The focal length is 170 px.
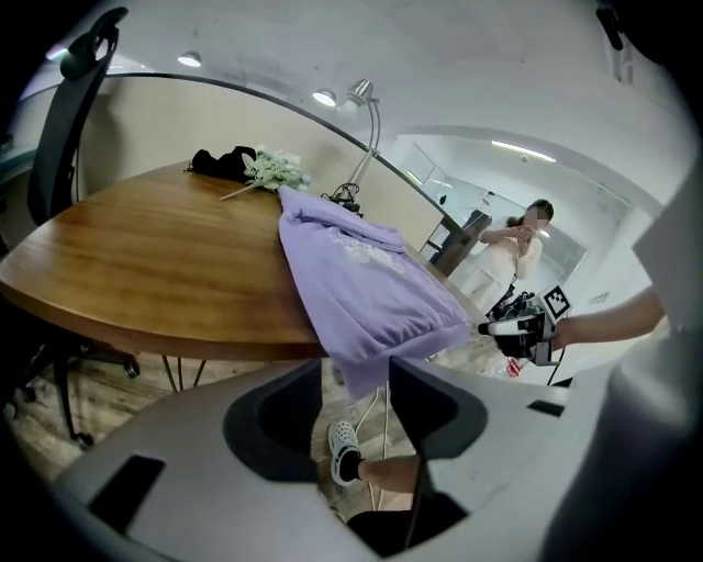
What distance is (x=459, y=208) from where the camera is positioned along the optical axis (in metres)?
3.206

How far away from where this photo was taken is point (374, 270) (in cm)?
28.4

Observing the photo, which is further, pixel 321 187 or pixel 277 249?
pixel 321 187

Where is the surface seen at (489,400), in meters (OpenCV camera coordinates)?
(0.046, 0.042, 0.040)

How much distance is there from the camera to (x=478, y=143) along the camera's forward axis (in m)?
2.513

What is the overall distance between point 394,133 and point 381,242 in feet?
11.693

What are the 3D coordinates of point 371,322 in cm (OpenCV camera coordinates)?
(1.7, 4.4, 16.2)

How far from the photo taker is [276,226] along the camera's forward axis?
0.251 m

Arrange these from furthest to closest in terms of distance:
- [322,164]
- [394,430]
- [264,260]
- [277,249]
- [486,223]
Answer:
[486,223] > [394,430] > [322,164] > [277,249] > [264,260]

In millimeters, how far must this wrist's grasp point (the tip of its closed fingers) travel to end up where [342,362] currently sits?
26

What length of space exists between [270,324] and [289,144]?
0.602m

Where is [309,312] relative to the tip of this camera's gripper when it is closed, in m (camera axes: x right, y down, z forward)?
(-0.047, -0.024, 0.028)

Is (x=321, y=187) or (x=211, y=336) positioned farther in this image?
(x=321, y=187)

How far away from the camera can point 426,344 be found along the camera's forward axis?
0.191 metres

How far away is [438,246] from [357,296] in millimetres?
1263

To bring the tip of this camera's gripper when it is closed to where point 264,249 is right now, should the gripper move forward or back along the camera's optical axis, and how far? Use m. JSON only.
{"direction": "forward", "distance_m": 0.077}

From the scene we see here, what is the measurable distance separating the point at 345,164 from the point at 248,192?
1.296 ft

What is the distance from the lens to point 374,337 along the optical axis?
0.150 meters

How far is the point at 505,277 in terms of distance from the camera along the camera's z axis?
99.7 centimetres

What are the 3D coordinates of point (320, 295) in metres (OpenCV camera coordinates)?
(-0.033, 0.017, 0.155)

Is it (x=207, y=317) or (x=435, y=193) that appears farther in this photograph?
(x=435, y=193)

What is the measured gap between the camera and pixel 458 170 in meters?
3.176

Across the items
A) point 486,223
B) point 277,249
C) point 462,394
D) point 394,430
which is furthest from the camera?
point 486,223

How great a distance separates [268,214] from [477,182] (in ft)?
14.168

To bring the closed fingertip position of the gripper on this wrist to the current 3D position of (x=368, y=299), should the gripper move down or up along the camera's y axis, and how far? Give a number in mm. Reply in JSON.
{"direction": "up", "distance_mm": 29}

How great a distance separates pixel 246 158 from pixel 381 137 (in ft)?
13.223

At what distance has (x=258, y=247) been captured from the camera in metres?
0.184
